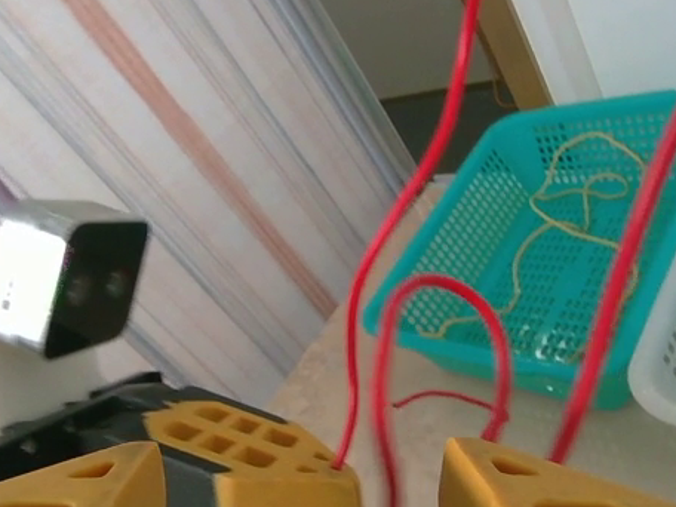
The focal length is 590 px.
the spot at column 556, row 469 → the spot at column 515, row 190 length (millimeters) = 701
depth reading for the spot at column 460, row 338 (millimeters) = 651
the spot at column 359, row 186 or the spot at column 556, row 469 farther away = spot at column 359, row 186
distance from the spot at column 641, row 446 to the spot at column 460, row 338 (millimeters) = 211
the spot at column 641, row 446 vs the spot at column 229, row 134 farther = spot at column 229, row 134
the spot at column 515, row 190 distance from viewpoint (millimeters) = 747
